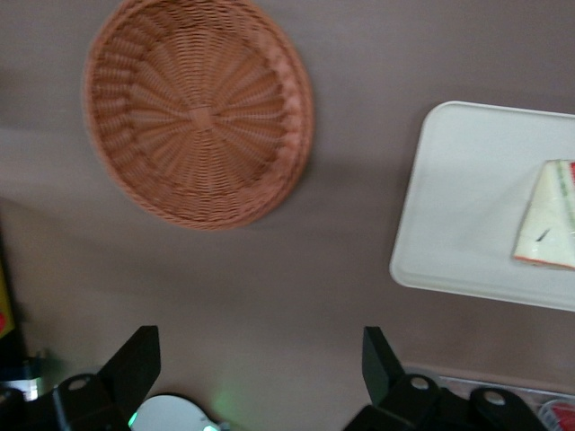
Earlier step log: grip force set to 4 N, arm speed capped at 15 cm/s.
Question: Before approaching the basket at pixel x=197, y=112, how far must I move horizontally and vertically to be lined up? Tell me briefly.
Answer: 11.1 centimetres to the left and 14.4 centimetres up.

Question: How much does the wrist need to advance for the fingertips to be even with the basket at pixel x=197, y=112? Tell me briefly.
Answer: It's 33.3 centimetres.

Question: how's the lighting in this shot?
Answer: dim, with soft shadows

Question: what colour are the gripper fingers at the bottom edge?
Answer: The gripper fingers are black.

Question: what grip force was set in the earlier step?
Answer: The grip force was set to 4 N.

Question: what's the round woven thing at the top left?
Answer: a wicker basket

